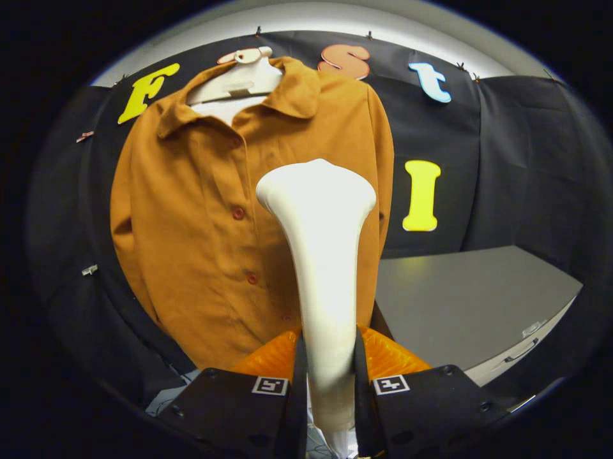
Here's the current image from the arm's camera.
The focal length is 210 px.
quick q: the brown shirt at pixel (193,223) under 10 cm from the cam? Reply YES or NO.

NO

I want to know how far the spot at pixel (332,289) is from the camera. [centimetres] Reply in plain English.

Depth: 11.7 cm.

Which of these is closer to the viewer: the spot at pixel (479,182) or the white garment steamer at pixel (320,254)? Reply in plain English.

I'd say the white garment steamer at pixel (320,254).

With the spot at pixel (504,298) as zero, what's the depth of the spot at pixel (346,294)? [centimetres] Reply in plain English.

My estimate is -9.0 cm.

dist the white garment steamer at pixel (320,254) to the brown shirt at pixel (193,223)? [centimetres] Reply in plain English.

That's roughly 19.8 cm.

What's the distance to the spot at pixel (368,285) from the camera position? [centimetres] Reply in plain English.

Depth: 26.6 cm.

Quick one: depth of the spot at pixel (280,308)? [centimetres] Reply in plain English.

It's roughly 26.7 cm from the lens.

